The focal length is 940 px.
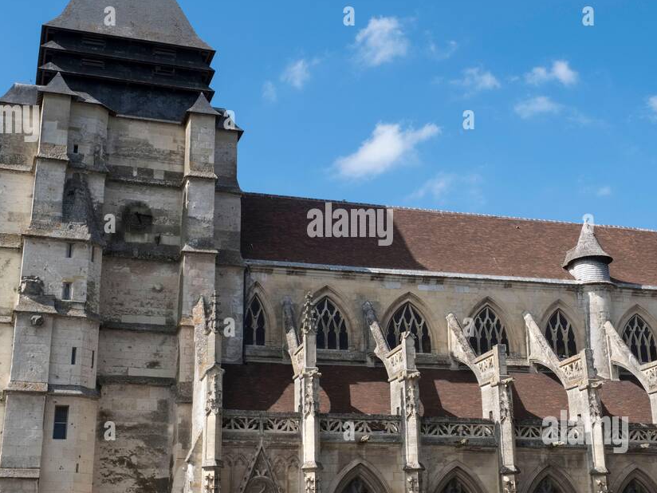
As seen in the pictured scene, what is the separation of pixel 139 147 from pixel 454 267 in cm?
1206

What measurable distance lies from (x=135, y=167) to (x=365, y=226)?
898 centimetres

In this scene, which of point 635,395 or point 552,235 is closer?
point 635,395

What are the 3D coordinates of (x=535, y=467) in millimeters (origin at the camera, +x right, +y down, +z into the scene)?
(6041, 6460, 27095)

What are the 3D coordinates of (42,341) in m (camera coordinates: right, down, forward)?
(-8.37, 2.77, 27.57)

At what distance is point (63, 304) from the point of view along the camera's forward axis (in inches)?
1116

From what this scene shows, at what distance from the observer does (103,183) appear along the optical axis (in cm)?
3090

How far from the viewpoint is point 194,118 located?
3219 centimetres

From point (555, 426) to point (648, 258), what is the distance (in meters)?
12.7

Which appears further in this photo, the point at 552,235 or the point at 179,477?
the point at 552,235

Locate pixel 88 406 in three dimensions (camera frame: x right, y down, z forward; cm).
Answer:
(-703, 468, 2749)

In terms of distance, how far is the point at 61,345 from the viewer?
27.8 meters

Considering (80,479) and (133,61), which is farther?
(133,61)

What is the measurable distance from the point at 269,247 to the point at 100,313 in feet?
21.7

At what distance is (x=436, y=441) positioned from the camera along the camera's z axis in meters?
26.4

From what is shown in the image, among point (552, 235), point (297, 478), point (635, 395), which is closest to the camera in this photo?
point (297, 478)

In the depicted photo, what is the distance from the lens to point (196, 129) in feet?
105

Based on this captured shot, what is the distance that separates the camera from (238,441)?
2526 centimetres

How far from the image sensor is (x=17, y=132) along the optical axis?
3109cm

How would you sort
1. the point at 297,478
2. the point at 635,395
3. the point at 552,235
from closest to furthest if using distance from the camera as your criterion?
the point at 297,478 < the point at 635,395 < the point at 552,235

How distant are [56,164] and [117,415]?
27.0 ft

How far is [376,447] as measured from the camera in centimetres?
2604

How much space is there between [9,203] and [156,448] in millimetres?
9315
